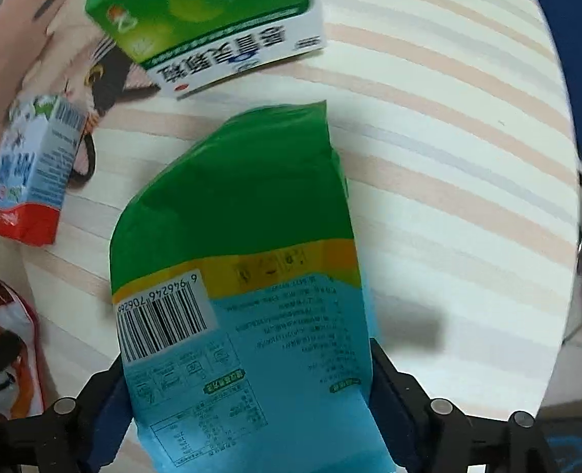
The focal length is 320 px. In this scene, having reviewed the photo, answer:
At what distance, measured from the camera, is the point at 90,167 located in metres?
0.17

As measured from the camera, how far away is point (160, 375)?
0.08 metres

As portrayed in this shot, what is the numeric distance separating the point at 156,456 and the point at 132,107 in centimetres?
19.4

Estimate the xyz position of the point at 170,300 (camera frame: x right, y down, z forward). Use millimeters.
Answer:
(-37, 19, 90)

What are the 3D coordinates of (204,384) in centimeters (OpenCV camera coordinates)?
(-2.5, 4.4, 8.5)

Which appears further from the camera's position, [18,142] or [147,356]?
[18,142]

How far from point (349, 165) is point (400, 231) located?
4.1cm

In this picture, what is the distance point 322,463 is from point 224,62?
0.627 ft

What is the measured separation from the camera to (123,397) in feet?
0.25

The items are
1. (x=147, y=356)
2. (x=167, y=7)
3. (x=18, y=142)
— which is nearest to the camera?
(x=147, y=356)

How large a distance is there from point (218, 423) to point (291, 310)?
42 mm

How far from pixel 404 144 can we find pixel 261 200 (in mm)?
93

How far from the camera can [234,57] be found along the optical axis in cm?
15.1

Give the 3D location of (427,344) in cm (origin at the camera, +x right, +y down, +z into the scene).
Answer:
(6.9, 5.2, 13.9)

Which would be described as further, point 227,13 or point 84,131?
point 84,131

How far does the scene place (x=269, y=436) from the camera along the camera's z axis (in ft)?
0.28

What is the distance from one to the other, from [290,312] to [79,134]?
0.627 feet

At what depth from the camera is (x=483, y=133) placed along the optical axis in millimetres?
145

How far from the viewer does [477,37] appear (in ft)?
0.49

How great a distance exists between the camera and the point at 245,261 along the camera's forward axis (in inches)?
3.74

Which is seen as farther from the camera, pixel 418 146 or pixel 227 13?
pixel 418 146

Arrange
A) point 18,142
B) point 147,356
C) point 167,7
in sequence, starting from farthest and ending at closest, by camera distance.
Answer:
point 18,142 > point 167,7 > point 147,356

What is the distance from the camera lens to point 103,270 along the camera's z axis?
0.16 metres
